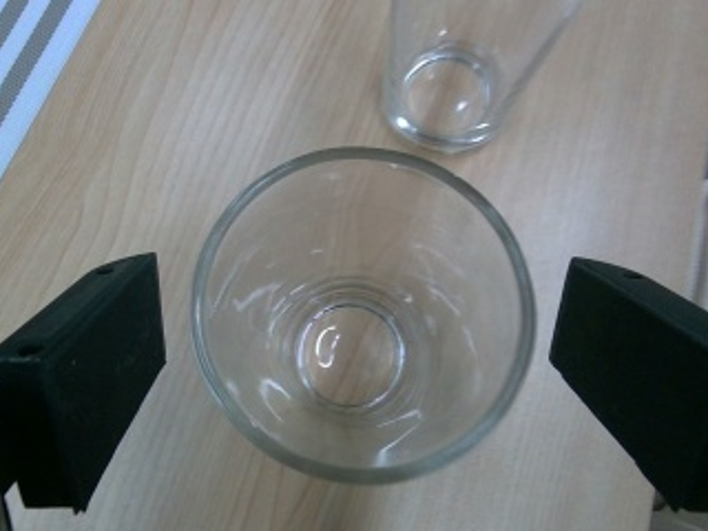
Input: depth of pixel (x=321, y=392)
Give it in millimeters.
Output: 189 millimeters.
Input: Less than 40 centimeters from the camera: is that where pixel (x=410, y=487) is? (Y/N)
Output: Y
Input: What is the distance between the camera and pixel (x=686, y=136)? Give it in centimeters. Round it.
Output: Pixel (x=686, y=136) sits about 22 centimeters away.
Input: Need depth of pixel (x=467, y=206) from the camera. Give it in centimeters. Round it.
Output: 10 centimeters, roughly.
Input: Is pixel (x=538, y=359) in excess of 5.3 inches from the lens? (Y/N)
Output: Y
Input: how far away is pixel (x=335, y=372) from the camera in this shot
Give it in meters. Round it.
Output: About 0.19 meters.
